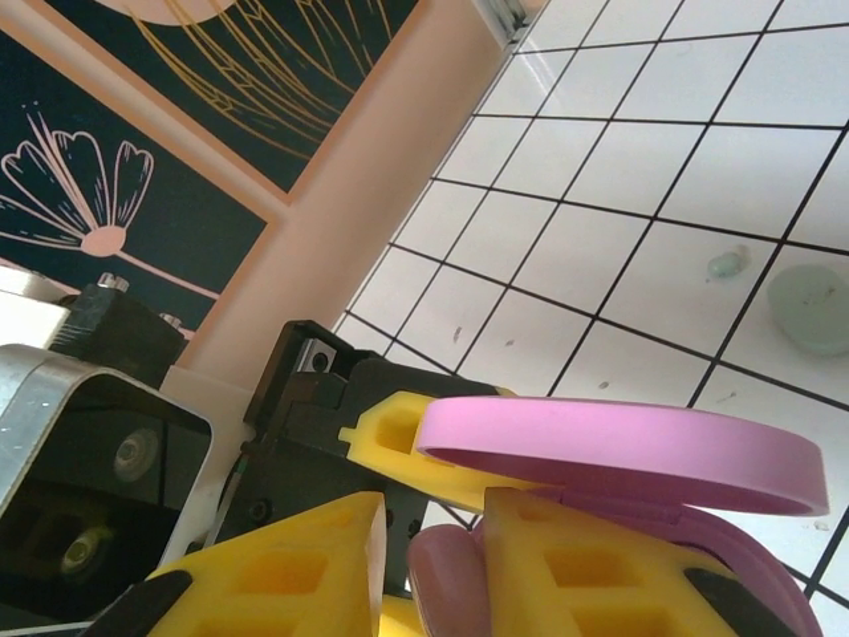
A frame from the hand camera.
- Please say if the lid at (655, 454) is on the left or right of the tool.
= right
